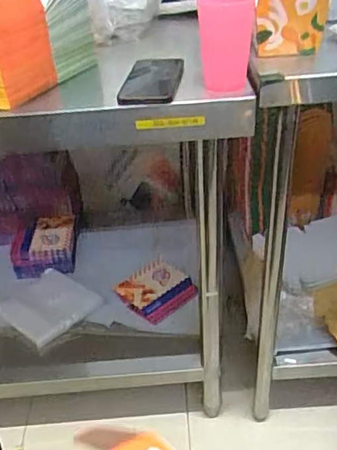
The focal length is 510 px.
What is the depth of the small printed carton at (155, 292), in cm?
133.3
